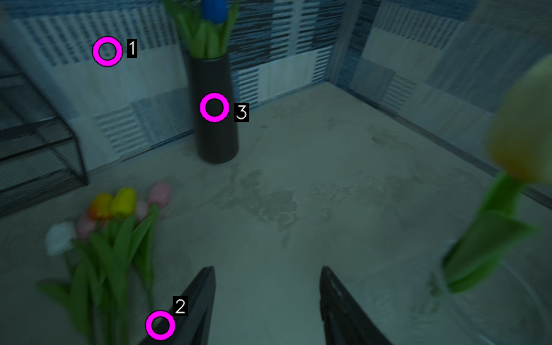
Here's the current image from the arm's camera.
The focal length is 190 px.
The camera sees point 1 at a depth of 341 mm.
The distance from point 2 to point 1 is 441 mm.
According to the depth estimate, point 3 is 352 mm from the camera.
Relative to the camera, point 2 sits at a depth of 62 mm.
